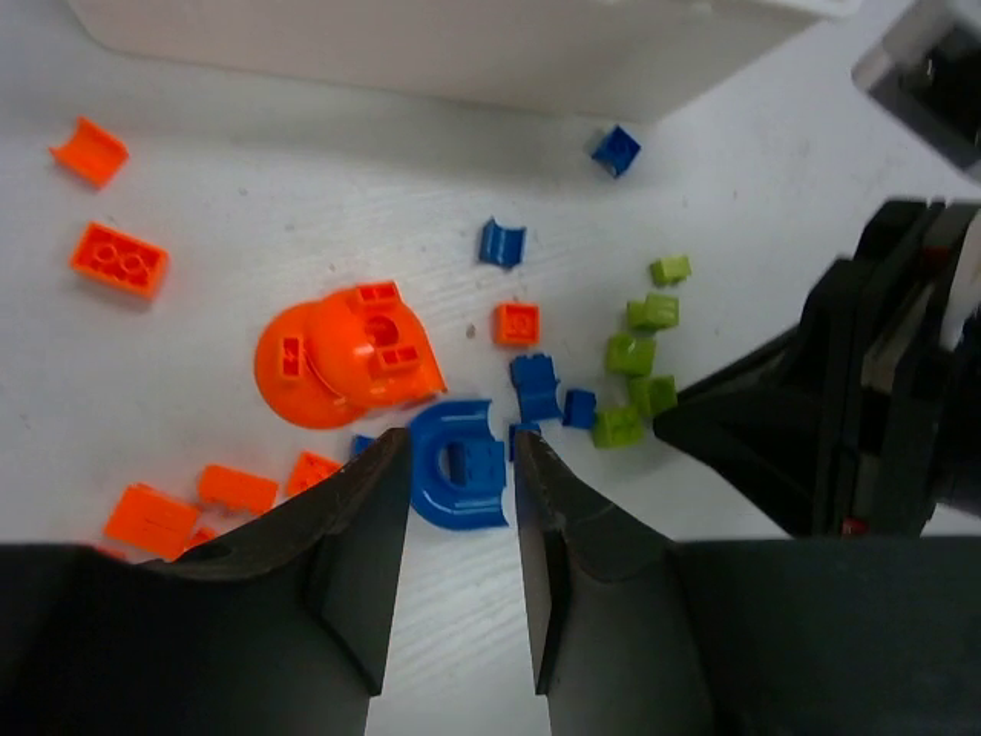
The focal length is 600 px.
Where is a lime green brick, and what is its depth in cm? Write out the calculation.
Pixel: (629, 353)
Edge pixels: (608, 351), (653, 358)
Size in pixels = √((653 − 608)² + (358 − 351)²) = 46 px
True size ≈ 2.0 cm
Depth = focal length × true size / size in pixels = 600 × 2.0 / 46 = 26.1 cm
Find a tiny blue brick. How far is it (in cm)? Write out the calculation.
Pixel: (618, 149)
Edge pixels: (604, 166), (631, 136)
Size in pixels = √((631 − 604)² + (166 − 136)²) = 40 px
True size ≈ 1.9 cm
Depth = focal length × true size / size in pixels = 600 × 1.9 / 40 = 28.5 cm
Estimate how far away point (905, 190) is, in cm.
34.9
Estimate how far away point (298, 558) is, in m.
0.071
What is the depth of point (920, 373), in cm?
13.8
